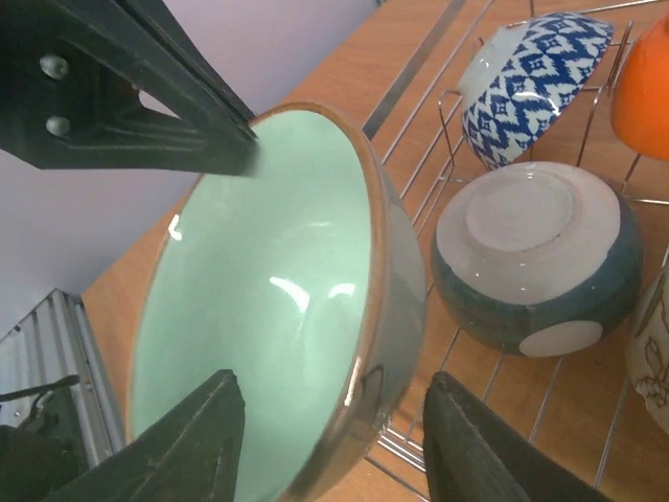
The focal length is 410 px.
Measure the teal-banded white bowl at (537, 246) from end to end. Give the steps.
Actual size ≈ 10.8 cm
Endpoints: (537, 162), (537, 356)
Size in the image = 356 - 162 = 194 px
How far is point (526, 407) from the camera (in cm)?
23.7
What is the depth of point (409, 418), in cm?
26.6
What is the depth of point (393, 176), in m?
0.410
